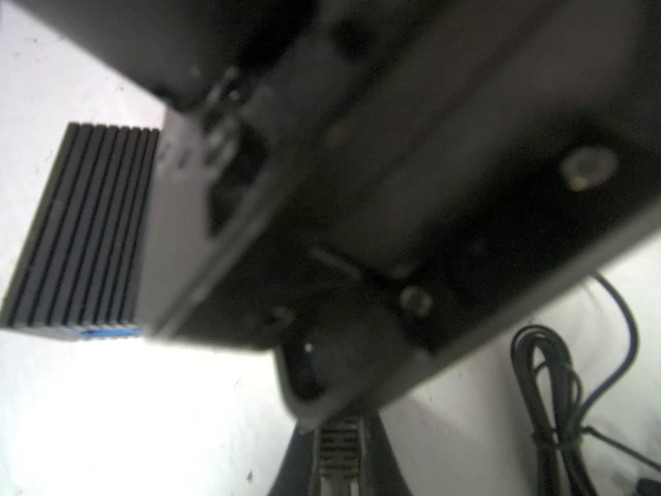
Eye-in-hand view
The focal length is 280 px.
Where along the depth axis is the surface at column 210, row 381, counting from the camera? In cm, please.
Approximately 10 cm.

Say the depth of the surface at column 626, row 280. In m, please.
Looks like 0.13 m.

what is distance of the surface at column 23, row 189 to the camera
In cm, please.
Approximately 12 cm.

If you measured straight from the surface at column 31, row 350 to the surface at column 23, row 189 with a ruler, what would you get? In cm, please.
The distance is about 6 cm.

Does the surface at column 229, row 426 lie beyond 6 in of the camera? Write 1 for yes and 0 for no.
0

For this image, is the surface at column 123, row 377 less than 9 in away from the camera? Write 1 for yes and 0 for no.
1

